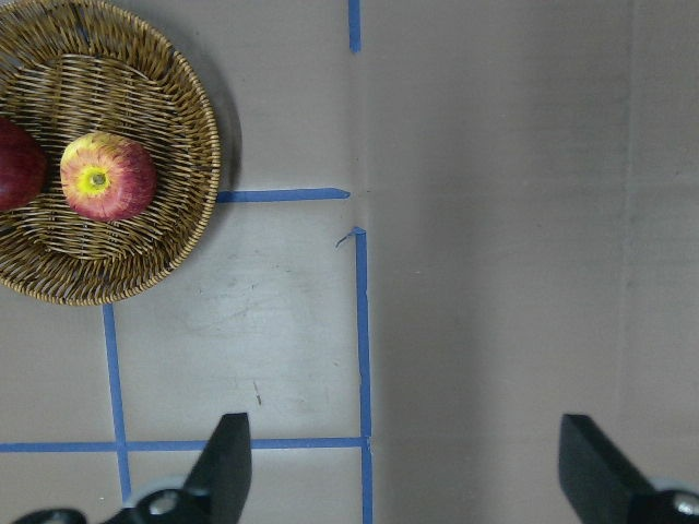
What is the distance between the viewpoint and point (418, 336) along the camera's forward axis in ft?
1.540

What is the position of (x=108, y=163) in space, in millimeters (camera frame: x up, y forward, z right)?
(75, 388, -189)

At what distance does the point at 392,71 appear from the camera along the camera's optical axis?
44.1 centimetres

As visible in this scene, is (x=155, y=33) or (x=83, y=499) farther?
(x=83, y=499)

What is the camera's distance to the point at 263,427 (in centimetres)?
48.1

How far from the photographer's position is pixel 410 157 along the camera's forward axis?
1.477 ft

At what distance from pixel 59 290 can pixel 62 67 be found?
193 millimetres

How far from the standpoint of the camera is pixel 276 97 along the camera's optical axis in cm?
44.4

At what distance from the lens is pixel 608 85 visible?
0.444 metres

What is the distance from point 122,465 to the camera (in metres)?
0.487

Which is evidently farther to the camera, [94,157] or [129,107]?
[129,107]

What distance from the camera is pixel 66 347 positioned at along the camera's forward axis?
0.473m

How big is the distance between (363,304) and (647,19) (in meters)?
0.353

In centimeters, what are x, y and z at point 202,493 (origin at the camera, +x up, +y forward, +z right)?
(-5.1, 11.1, -3.3)

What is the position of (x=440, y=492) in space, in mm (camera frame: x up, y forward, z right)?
(-224, 488, 83)

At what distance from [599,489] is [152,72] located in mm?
447

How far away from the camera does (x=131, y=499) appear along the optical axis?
0.492 m

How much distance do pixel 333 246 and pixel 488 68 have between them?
0.207 metres

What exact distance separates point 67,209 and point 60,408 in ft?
0.627

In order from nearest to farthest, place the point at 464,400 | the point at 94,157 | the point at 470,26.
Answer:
1. the point at 94,157
2. the point at 470,26
3. the point at 464,400

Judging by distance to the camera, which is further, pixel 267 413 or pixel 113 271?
pixel 267 413

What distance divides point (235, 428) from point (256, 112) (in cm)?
36.0

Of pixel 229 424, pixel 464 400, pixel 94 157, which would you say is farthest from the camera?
pixel 464 400
